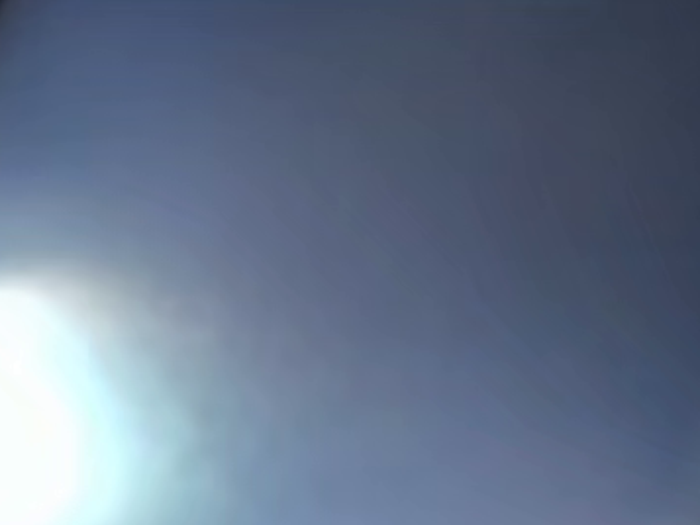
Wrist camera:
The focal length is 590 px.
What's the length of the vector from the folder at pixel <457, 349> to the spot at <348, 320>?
I get 0.015 m.

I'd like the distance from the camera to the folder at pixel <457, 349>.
The folder at pixel <457, 349> sits about 0.066 m away.

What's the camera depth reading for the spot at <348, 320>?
Roughly 0.074 m from the viewpoint.

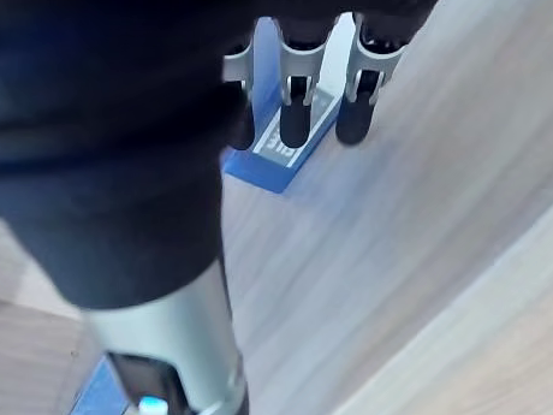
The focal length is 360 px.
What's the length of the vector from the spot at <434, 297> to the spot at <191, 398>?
I get 0.067 m.

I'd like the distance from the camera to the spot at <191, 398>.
The spot at <191, 398> sits about 0.063 m away.

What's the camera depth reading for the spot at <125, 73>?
Roughly 0.045 m from the viewpoint.

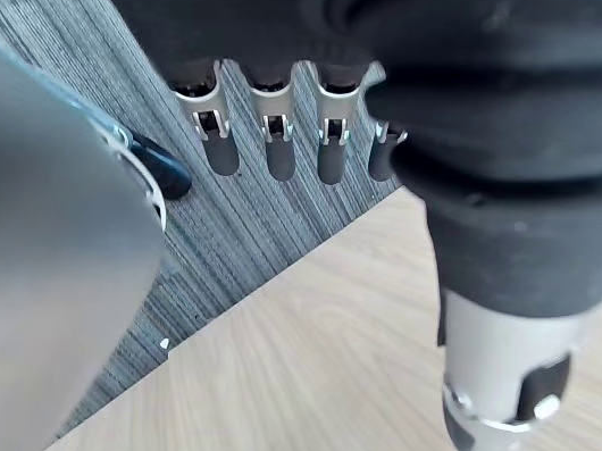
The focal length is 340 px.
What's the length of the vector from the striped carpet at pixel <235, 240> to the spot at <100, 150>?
I get 0.512 m.

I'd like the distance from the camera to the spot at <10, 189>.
The spot at <10, 189> sits about 0.092 m away.

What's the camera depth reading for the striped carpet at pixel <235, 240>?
Roughly 0.637 m from the viewpoint.

